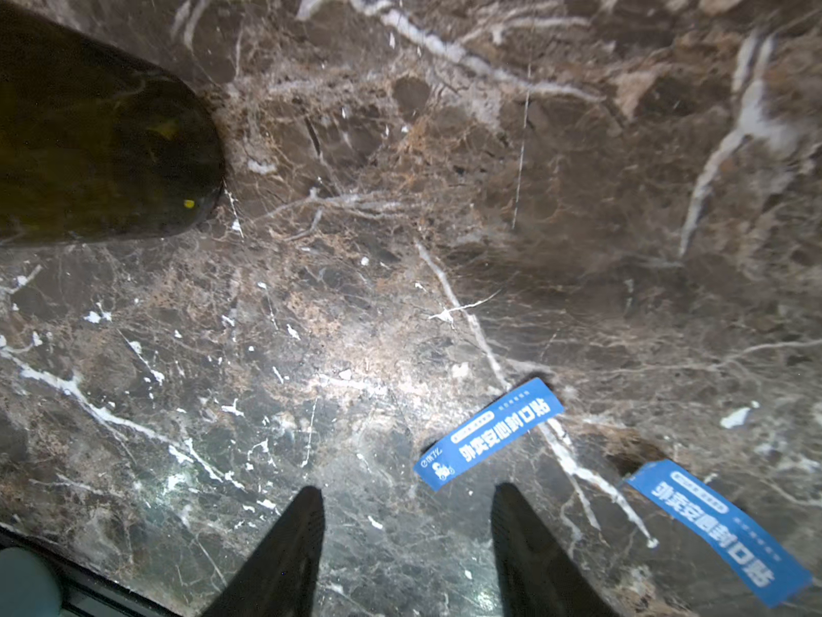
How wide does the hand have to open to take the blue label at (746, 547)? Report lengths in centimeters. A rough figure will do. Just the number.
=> 2
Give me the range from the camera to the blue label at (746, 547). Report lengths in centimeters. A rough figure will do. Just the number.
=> 15
